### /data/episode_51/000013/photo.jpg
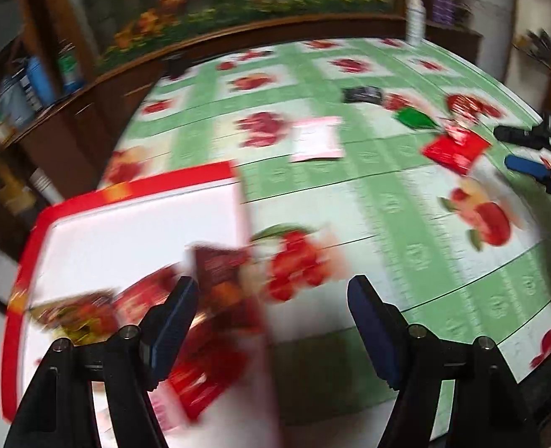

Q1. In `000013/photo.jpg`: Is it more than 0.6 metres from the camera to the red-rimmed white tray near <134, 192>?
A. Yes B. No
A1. B.

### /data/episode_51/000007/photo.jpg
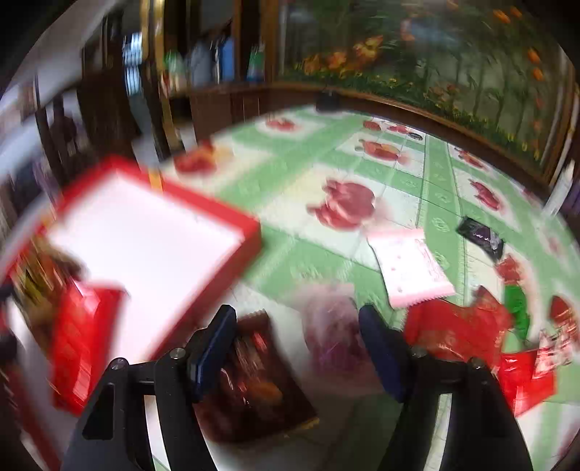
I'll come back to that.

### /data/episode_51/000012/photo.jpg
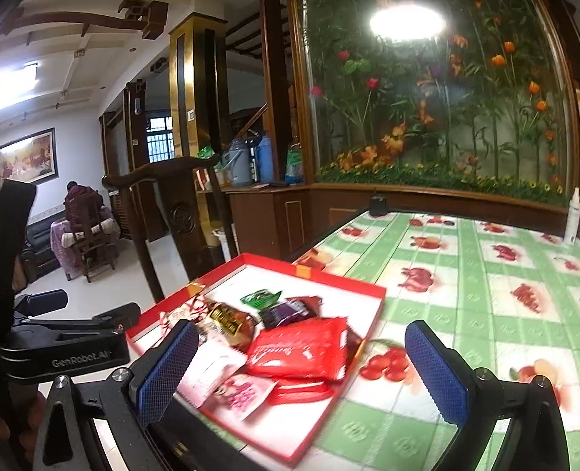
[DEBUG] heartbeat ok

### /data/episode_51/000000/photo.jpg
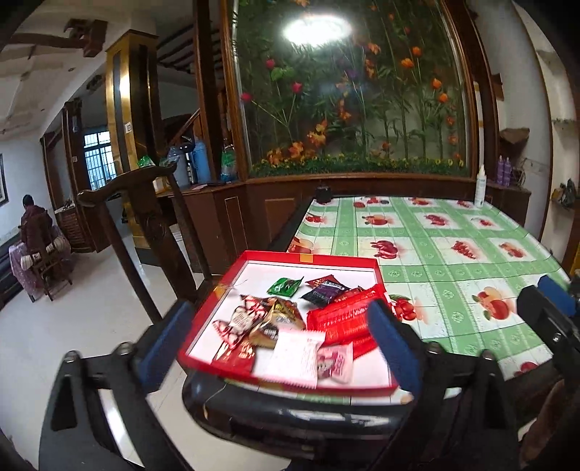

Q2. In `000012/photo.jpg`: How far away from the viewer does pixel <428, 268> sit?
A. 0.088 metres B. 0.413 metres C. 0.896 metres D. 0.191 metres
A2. B.

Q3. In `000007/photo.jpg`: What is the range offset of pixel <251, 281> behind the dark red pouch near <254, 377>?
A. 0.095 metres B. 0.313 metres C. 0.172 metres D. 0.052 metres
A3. D.

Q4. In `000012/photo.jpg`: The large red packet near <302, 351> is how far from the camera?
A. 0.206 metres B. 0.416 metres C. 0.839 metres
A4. A.

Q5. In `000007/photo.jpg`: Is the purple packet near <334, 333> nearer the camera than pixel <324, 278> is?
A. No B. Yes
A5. B.

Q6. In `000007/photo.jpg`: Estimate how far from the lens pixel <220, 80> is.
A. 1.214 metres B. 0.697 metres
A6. A.

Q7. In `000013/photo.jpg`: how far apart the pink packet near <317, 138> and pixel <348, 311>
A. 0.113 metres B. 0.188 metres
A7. B.

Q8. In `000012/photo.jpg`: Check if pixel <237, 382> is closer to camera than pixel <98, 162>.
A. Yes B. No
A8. A.

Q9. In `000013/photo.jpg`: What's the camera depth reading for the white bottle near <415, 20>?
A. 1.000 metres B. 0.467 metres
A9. B.

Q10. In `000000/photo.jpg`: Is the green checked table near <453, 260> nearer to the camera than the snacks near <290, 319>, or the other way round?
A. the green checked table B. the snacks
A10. B.

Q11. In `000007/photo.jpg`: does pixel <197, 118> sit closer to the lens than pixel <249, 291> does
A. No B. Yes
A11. A.

